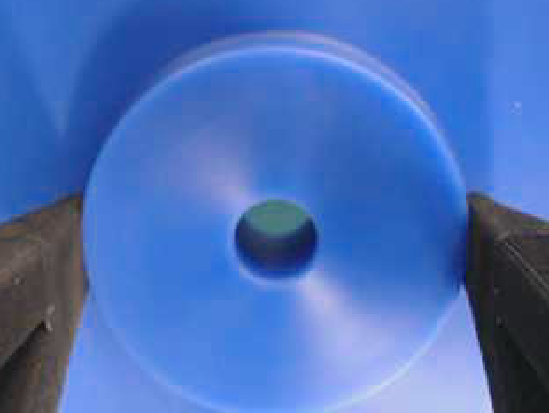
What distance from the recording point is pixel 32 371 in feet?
0.459

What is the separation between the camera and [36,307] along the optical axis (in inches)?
5.33

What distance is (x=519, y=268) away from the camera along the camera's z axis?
0.133 meters

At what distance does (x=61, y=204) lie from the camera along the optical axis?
15.7 cm

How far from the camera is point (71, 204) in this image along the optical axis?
15.7cm

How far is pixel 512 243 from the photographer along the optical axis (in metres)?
0.139
